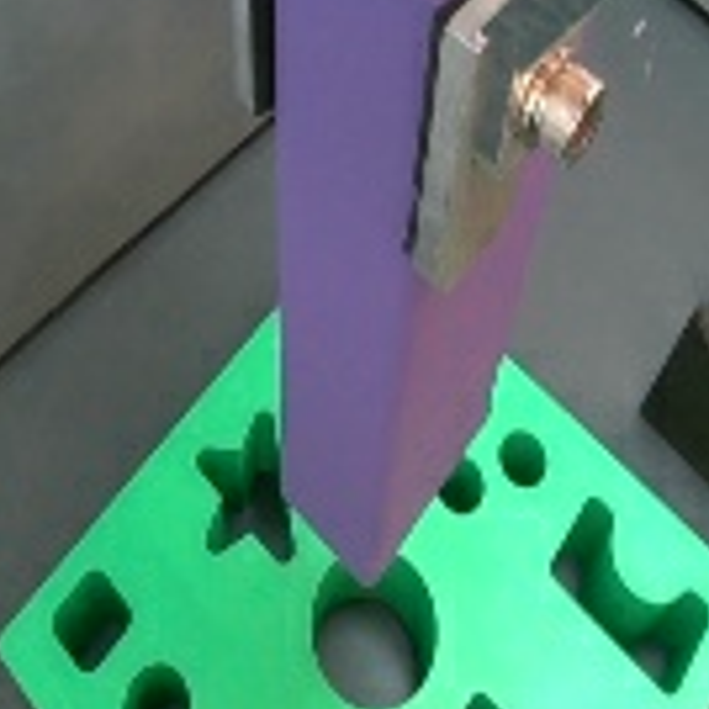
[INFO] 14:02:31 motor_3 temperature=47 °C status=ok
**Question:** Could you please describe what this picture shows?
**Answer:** A tall block with a metal piece and a copper-toned fitting on its side stands in front of a flat board with variously shaped holes, on a grey surface.

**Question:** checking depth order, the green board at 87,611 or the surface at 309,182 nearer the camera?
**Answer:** the surface at 309,182

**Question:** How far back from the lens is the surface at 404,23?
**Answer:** 12.0 cm

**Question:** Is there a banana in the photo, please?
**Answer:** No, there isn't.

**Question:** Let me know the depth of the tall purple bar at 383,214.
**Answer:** 14.8 cm

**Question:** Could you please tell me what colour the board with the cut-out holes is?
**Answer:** Bright green.

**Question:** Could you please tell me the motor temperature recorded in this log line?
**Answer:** The recorded motor temperature is 47 °C.

